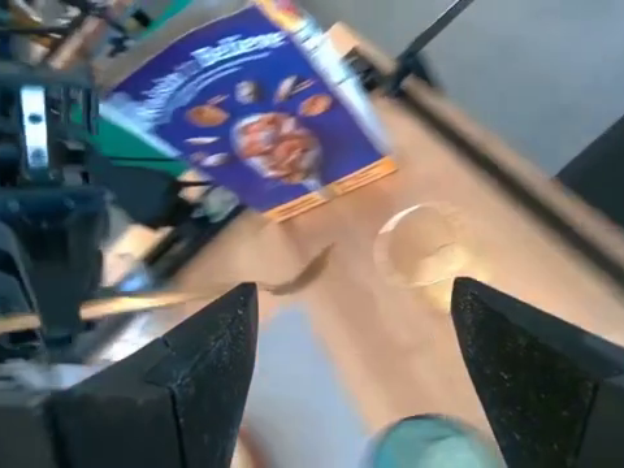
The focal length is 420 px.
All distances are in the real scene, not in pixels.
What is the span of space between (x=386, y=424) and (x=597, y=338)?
40.3 centimetres

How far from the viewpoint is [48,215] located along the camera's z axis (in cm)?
21.4

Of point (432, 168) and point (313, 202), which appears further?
point (313, 202)

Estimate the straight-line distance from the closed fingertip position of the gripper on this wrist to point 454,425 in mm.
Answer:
201

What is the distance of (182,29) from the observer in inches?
13.70

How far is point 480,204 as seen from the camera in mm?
469

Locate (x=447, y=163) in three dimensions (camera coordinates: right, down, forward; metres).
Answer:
(0.165, -0.086, 0.512)

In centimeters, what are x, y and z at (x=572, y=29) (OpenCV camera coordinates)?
(89.1, -70.0, 142.4)

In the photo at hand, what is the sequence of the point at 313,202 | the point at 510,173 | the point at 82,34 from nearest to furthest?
the point at 510,173 → the point at 313,202 → the point at 82,34

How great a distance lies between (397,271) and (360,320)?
0.236 ft

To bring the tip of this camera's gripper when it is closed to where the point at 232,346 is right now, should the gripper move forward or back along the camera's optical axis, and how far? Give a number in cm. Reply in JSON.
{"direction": "back", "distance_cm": 2.8}

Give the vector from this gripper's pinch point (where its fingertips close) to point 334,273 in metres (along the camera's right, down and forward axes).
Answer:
(0.019, 0.033, 0.433)

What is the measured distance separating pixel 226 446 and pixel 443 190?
46.3cm

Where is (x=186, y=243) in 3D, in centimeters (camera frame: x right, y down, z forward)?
(-21.0, 1.6, 70.2)

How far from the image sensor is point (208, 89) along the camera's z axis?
40.3cm

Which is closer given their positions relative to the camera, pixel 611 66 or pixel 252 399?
pixel 252 399

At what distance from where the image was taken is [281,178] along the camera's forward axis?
21.11 inches

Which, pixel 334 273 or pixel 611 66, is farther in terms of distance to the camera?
pixel 611 66

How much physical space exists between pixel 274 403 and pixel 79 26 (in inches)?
66.22

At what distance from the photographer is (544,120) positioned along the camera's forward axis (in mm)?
1350

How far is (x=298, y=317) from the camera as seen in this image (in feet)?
1.788

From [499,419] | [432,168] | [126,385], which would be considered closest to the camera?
[126,385]

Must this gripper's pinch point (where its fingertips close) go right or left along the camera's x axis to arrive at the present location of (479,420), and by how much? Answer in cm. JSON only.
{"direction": "right", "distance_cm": 14.5}

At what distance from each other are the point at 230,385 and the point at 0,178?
0.670ft

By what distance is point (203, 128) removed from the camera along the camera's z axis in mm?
448

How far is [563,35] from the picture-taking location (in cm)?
143.3
